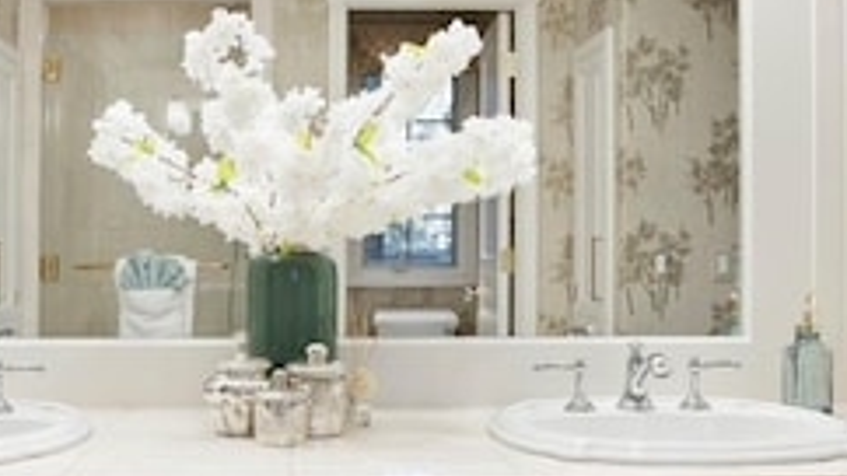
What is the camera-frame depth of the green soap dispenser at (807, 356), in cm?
220.9
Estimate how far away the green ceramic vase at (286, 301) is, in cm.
217.4
